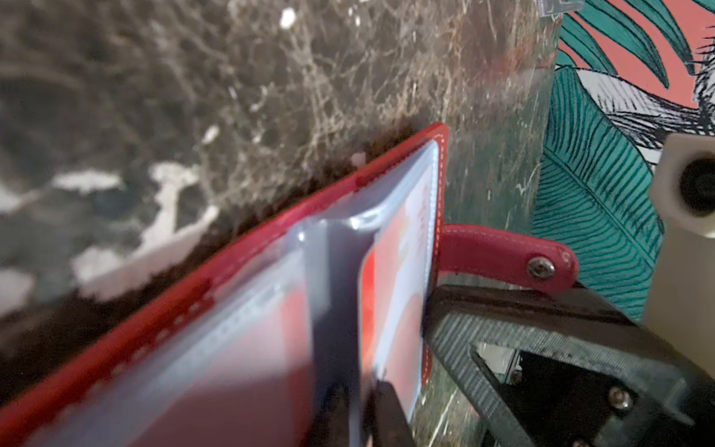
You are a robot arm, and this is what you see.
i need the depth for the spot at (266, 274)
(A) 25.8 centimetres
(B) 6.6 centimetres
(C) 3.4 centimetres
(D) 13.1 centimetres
B
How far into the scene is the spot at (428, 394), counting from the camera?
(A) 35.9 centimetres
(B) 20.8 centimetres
B
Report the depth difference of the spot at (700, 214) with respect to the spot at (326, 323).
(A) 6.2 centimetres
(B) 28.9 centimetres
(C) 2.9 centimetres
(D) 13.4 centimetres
A
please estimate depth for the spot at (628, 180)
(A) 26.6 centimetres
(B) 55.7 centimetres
B
